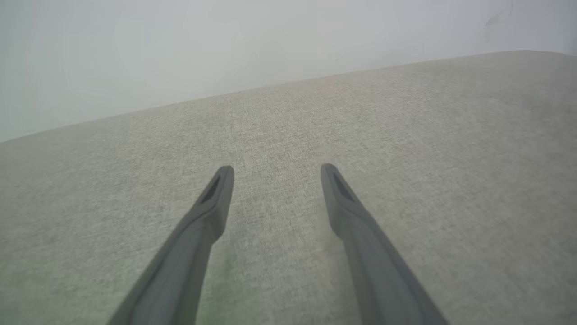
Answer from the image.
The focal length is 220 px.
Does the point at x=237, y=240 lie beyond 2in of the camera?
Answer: yes
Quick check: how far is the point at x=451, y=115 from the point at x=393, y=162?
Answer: I'd say 9.5cm.
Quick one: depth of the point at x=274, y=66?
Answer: I'd estimate 38.3cm.
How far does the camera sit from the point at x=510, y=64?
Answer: The depth is 30.1cm.
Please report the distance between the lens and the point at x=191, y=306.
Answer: Looks like 6.4cm.
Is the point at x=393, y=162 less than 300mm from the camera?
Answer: yes
